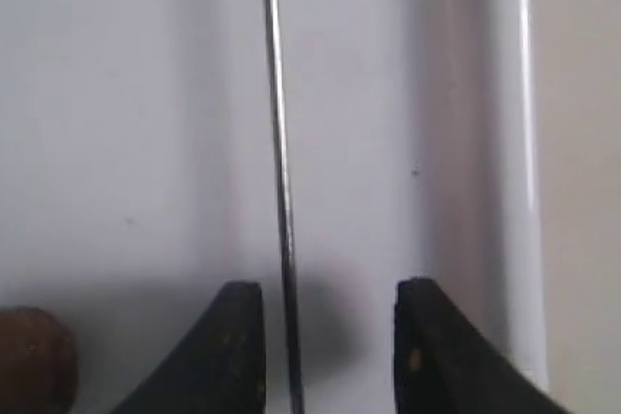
Left/right direction to push the white tray seen at [68, 128] to the metal skewer seen at [293, 364]: right.
Vertical direction in the photo, the white tray seen at [68, 128] to the metal skewer seen at [293, 364]: down.
